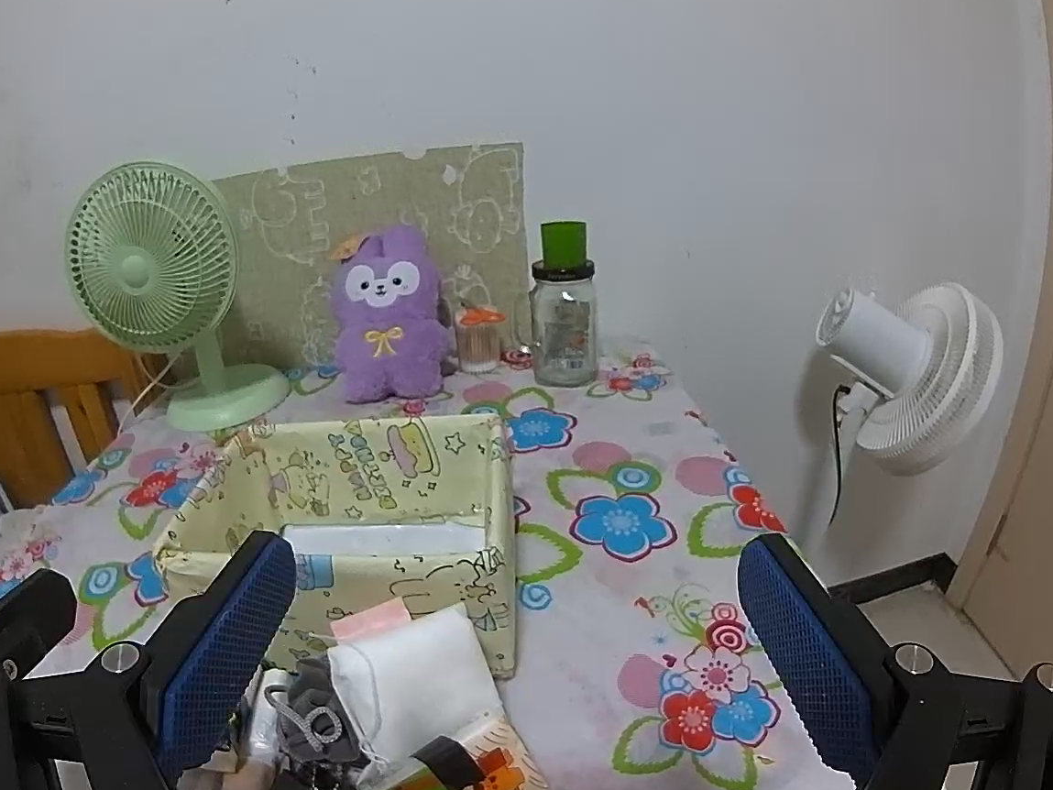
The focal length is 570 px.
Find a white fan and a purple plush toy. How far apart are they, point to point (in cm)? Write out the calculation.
White fan: pixel (924, 362), depth ≈ 61.6 cm
Purple plush toy: pixel (384, 288), depth ≈ 64.9 cm
Gap across the image ≈ 71.0 cm
Depth gap = 64.9 − 61.6 = 3.3 cm
Distance = √(gap across the image² + depth gap²) = √(71.0² + 3.3²) = 71.1 cm
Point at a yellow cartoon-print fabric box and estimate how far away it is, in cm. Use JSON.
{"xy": [405, 470], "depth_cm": 39.6}
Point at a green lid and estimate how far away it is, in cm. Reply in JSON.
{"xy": [563, 238], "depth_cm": 60.2}
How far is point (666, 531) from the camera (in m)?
0.407
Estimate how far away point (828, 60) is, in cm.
64.3
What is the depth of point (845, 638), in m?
0.071
